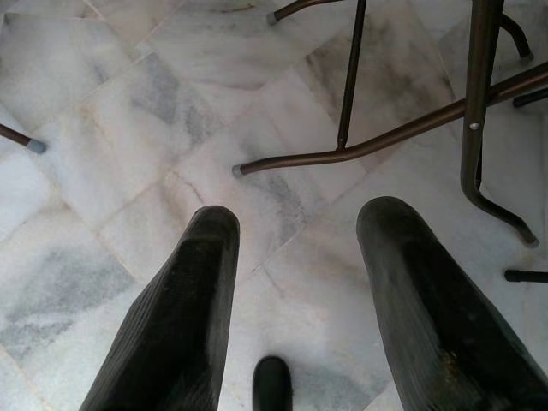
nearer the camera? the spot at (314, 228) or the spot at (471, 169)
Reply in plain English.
Depth-wise, of the spot at (314, 228) and the spot at (471, 169), the nearer is the spot at (471, 169).

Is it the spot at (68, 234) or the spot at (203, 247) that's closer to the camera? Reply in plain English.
In this photo, of the spot at (68, 234) and the spot at (203, 247), the one closer to the camera is the spot at (203, 247).

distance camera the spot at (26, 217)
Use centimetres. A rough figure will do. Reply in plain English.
The z-distance from the camera to the spot at (26, 217) is 70 centimeters.

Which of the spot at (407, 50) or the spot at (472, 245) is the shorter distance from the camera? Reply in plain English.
Comparing the spot at (407, 50) and the spot at (472, 245), the smaller distance from the camera belongs to the spot at (472, 245).

